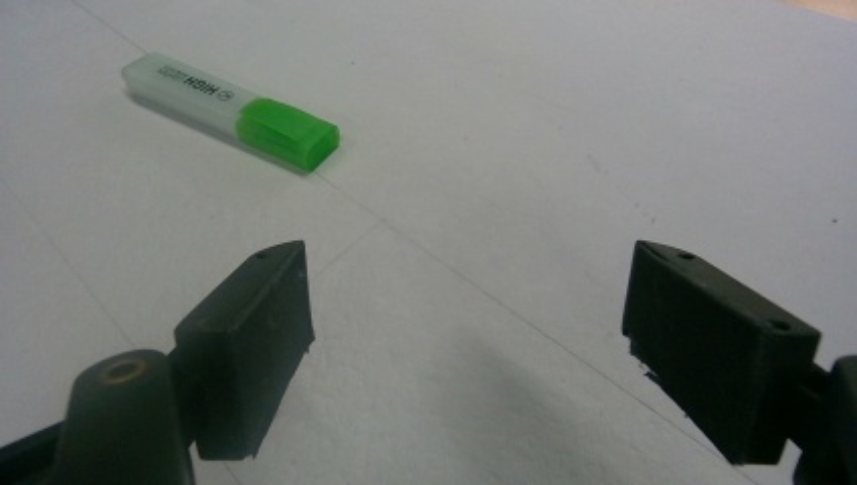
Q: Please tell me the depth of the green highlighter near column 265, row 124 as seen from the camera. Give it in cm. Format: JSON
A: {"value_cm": 18.9}
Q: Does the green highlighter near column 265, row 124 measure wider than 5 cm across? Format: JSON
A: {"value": false}
